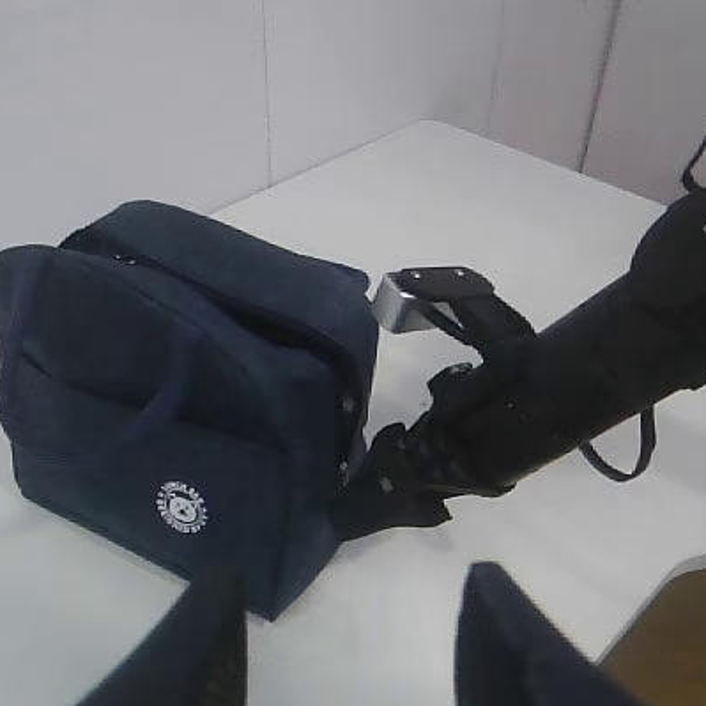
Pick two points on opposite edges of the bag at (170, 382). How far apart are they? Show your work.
Actual size ≈ 20.7 cm
Opposite edges: (115, 542), (225, 224)
Apparent size = √((225 − 115)² + (542 − 224)²) = 336 px
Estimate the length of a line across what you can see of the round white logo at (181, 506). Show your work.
Actual size ≈ 3.2 cm
Opposite edges: (162, 487), (202, 527)
Apparent size = √((202 − 162)² + (527 − 487)²) = 57 px
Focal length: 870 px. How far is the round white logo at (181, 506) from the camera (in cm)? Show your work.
Distance = focal length × actual size / apparent size = 870 × 3.2 / 57 = 48.8 cm
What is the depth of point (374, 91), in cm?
98.2
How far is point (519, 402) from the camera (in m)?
0.42
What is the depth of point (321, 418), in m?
0.46
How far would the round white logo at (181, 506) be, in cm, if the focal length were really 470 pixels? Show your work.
Distance = focal length × actual size / apparent size = 470 × 3.2 / 57 = 26.4 cm
